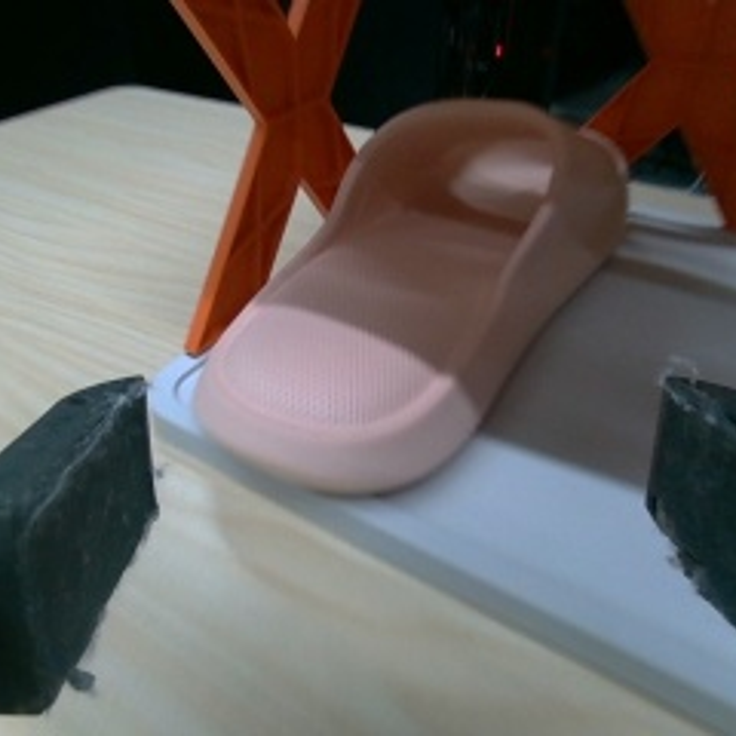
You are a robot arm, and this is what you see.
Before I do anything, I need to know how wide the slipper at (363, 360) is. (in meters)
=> Approx. 0.093 m
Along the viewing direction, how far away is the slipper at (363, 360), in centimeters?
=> Approx. 20.3 cm
